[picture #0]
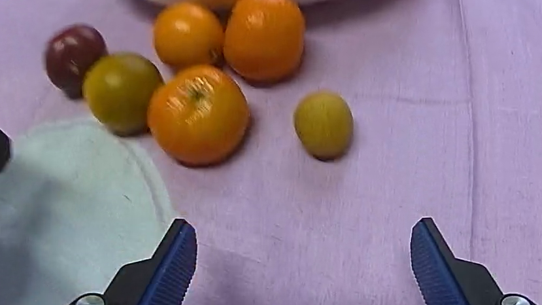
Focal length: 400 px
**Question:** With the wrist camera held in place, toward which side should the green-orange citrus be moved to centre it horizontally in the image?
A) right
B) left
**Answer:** A

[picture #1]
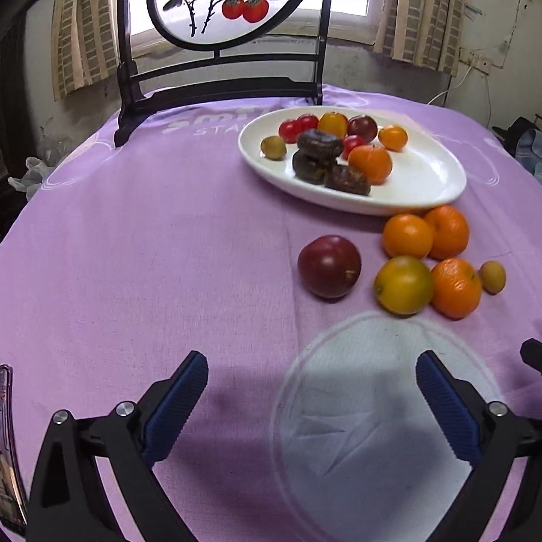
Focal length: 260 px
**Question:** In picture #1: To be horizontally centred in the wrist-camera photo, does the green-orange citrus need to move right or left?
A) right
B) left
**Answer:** B

